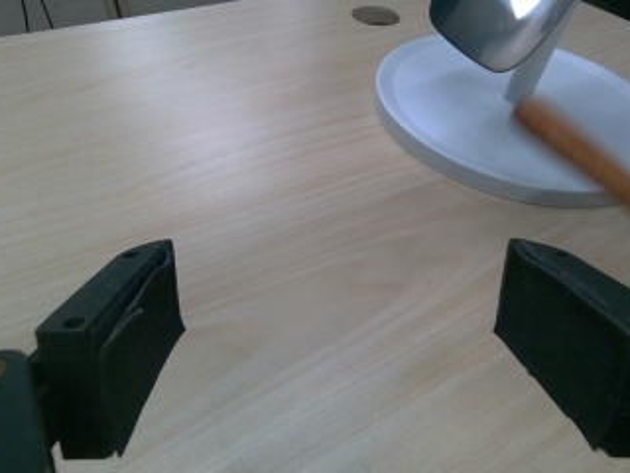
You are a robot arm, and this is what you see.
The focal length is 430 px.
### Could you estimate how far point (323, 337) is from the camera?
19 cm.

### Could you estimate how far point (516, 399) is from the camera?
18 cm.

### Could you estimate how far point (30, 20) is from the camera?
109 cm.

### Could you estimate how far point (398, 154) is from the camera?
28 cm.

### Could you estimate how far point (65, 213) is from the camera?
23 cm.

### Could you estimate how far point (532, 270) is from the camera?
9 cm.

